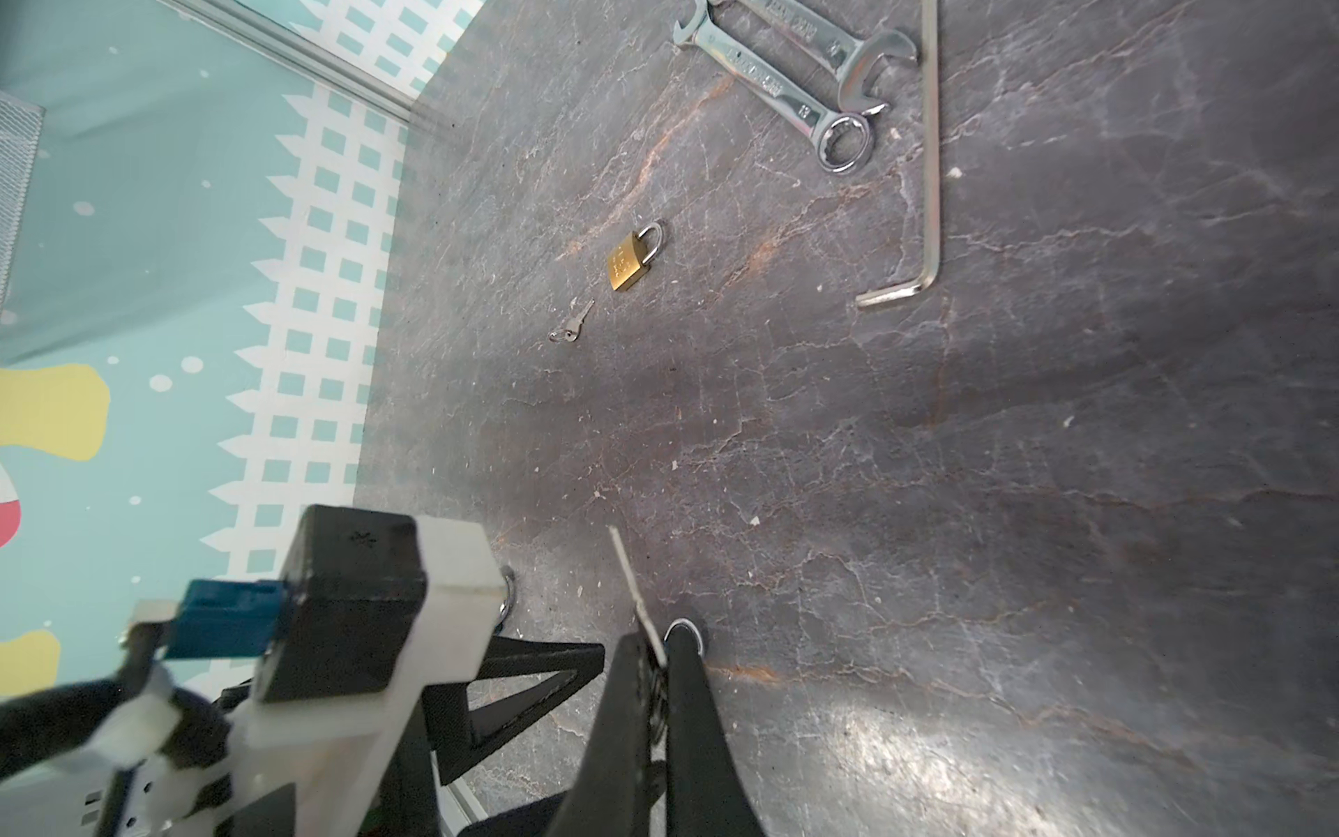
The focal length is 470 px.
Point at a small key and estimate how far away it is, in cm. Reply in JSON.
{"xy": [569, 333], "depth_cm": 32.1}
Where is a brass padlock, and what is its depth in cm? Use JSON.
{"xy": [630, 257], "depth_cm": 26.9}
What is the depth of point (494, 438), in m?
0.384
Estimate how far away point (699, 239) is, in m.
0.246
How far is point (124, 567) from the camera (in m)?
0.581
